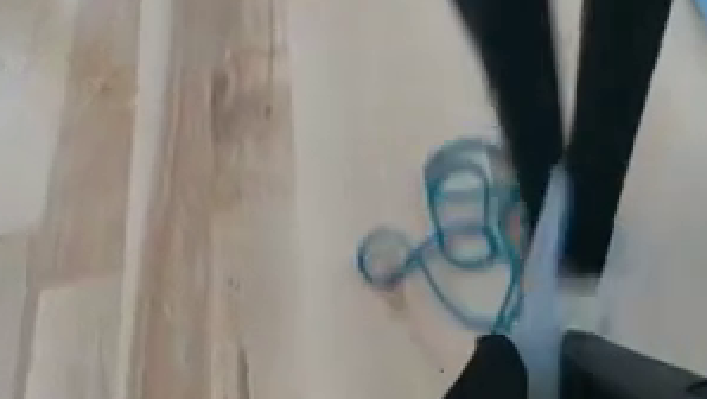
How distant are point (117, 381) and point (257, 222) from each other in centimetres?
9.1

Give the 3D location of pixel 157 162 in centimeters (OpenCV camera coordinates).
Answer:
(-9.5, -1.8, 39.7)

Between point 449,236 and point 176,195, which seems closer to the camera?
point 449,236

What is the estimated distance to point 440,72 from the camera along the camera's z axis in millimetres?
371

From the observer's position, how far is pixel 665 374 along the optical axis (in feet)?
0.27

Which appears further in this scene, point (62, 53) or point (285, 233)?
point (62, 53)

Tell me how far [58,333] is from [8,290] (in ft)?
0.14

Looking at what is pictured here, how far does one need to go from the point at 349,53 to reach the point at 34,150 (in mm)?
175

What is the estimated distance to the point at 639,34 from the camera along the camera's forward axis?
0.10 m

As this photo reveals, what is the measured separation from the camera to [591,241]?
0.11m

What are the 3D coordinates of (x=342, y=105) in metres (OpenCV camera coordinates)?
(-0.004, -0.045, 0.380)

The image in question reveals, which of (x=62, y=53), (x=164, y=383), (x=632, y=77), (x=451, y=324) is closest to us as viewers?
(x=632, y=77)

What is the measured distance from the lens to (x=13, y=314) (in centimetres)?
37.6

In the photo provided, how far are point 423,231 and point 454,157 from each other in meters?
0.04

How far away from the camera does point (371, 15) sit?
0.40 m

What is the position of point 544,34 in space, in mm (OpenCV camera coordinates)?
(26, -23, 104)

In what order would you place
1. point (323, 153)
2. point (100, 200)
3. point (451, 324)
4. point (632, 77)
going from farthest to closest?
point (100, 200), point (323, 153), point (451, 324), point (632, 77)

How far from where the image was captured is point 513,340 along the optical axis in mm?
100

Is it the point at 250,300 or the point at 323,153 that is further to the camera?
the point at 323,153

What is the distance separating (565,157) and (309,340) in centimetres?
23.2

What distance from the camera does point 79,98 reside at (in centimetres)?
43.8

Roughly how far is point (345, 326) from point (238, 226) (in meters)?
0.08

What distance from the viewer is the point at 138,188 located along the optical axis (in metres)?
0.39
